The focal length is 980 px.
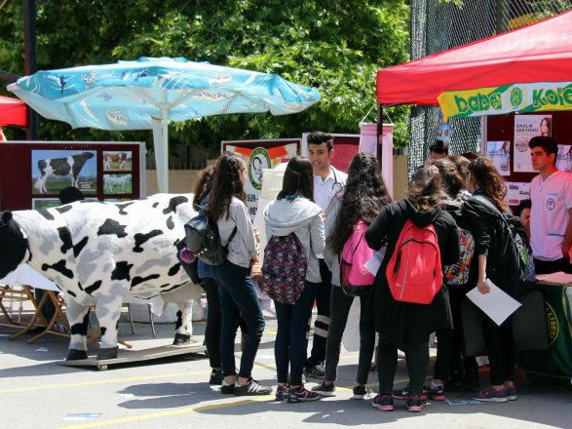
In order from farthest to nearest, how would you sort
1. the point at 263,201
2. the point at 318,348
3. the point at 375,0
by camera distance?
the point at 375,0 → the point at 263,201 → the point at 318,348

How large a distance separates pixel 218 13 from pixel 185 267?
33.2 ft

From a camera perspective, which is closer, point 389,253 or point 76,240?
point 389,253

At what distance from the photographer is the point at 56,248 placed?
839 cm

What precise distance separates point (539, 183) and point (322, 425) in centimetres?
332

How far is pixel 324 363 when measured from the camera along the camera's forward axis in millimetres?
7815

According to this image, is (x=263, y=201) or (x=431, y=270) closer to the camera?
(x=431, y=270)

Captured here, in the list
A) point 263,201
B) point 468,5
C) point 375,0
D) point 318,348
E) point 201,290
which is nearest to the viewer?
point 318,348

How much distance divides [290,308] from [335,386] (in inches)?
38.5

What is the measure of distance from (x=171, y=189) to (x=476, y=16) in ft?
24.2

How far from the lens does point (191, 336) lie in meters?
9.73

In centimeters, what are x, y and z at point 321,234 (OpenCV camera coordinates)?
(25, 14, 700)

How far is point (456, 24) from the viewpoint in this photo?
610 inches

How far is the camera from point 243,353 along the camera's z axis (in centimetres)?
723

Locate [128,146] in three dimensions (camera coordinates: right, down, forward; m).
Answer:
(-1.72, -0.74, 10.85)

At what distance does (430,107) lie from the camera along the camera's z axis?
14125mm

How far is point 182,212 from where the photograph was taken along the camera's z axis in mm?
9042

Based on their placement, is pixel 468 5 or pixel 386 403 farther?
pixel 468 5

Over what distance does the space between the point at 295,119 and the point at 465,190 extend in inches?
396

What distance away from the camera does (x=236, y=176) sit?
7222 mm

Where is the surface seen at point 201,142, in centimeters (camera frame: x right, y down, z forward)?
(-161, -137, 1882)

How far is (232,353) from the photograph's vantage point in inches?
289

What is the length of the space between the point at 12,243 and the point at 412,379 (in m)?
3.60
